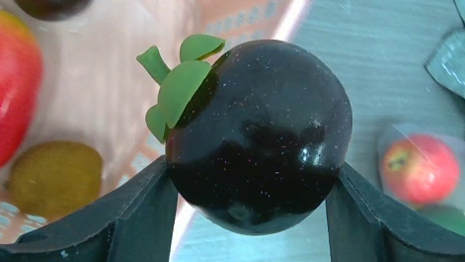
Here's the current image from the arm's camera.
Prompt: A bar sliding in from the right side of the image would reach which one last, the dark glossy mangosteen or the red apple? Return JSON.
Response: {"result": "the dark glossy mangosteen"}

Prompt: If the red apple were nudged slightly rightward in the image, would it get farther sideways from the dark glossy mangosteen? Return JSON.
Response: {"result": "yes"}

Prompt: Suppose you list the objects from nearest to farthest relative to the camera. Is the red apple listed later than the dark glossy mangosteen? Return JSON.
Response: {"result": "yes"}

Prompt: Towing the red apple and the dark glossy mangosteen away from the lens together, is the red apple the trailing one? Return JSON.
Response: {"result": "no"}

